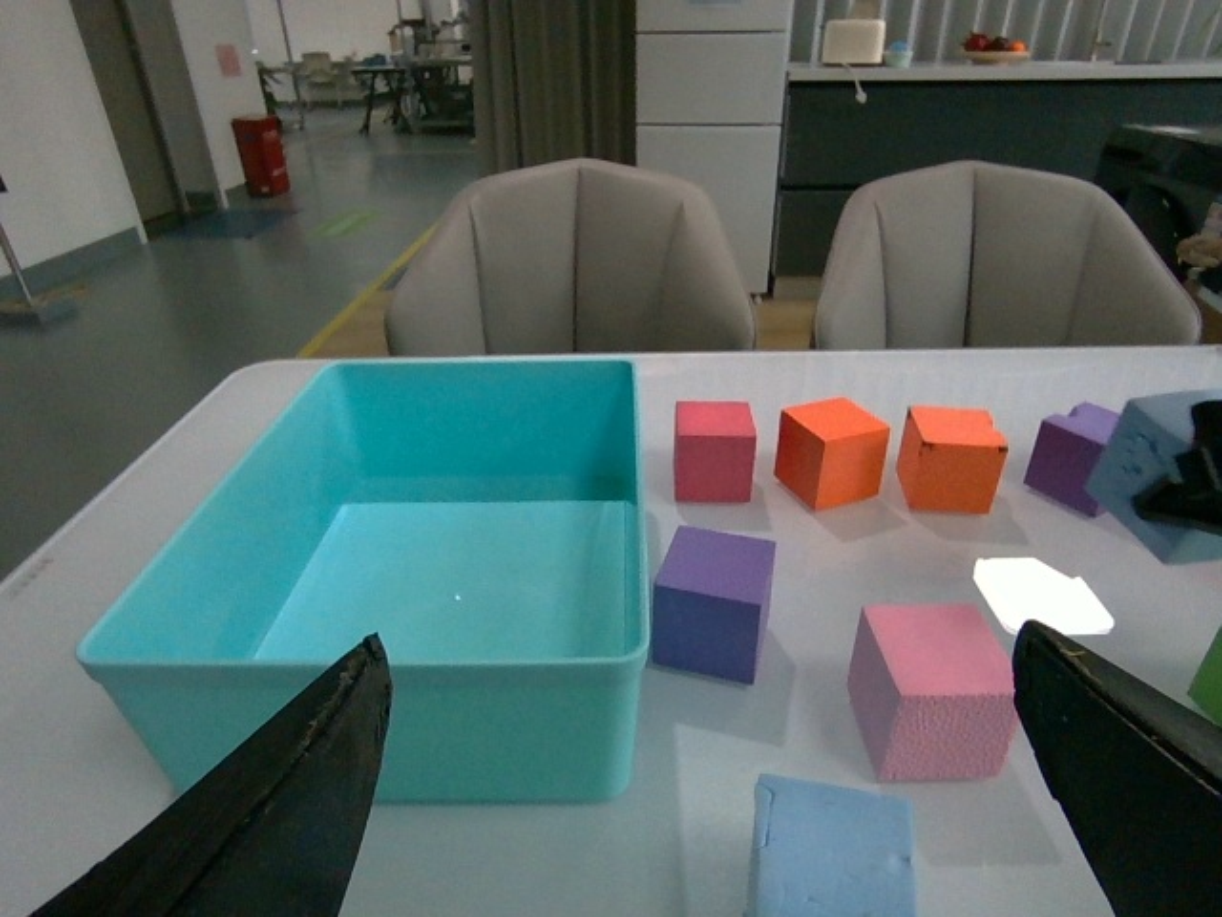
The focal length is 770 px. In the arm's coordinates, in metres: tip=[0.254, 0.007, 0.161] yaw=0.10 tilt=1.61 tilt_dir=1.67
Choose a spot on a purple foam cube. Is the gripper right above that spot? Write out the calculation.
Purple foam cube: pixel (715, 577)
Spot straight below the gripper: below the image
Gap right in the image ≈ 0.053 m
Gap up in the image ≈ 0.254 m
Image right, in the arm's axes = (cos(yaw), sin(yaw)) = (cos(0.10), sin(0.10)) = (0.995, 0.100)
Image up, in the arm's axes = (-sin(yaw), cos(yaw)) = (-0.100, 0.995)
Move = gap right × image right + gap up × image up = 0.053 × (0.995, 0.100) + 0.254 × (-0.100, 0.995) = (0.027, 0.258) m
New position = tip + move = (0.254, 0.007) + (0.027, 0.258) = (0.281, 0.265) m
Length of the move = √(0.027² + 0.258²) = 0.259 m
Lined up (within 0.02 m)? 0.259 ≥ 0.02, so no
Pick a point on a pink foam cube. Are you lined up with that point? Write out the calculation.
Pink foam cube: pixel (930, 682)
Spot straight below the gripper: below the image
Gap right in the image ≈ 0.141 m
Gap up in the image ≈ 0.178 m
Image right, in the arm's axes = (cos(yaw), sin(yaw)) = (cos(0.10), sin(0.10)) = (0.995, 0.100)
Image up, in the arm's axes = (-sin(yaw), cos(yaw)) = (-0.100, 0.995)
Move = gap right × image right + gap up × image up = 0.141 × (0.995, 0.100) + 0.178 × (-0.100, 0.995) = (0.122, 0.191) m
New position = tip + move = (0.254, 0.007) + (0.122, 0.191) = (0.376, 0.198) m
Length of the move = √(0.122² + 0.191²) = 0.227 m
Lined up (within 0.02 m)? 0.227 ≥ 0.02, so no
